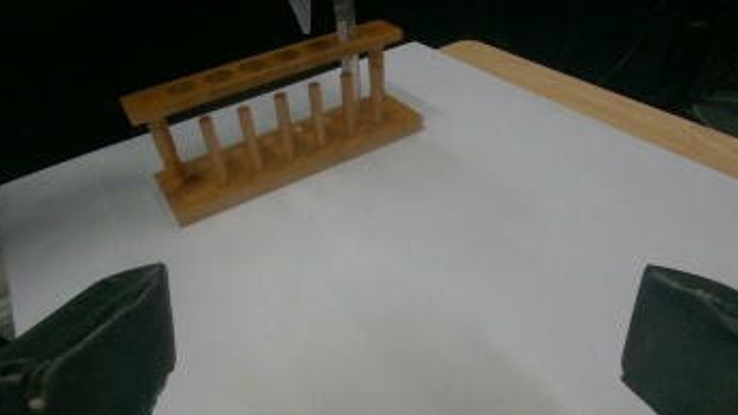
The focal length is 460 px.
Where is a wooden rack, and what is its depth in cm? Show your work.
Pixel: (209, 184)
Edges: (162, 158), (384, 84)
Apparent size = sqrt((384 - 162)**2 + (158 - 84)**2) = 234 px
Physical size ~ 20.2 cm
Distance = focal length * physical size / apparent size = 460 * 20.2 / 234 = 39.7 cm
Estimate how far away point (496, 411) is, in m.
0.239
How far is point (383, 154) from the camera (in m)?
0.418
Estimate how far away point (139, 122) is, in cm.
33.6
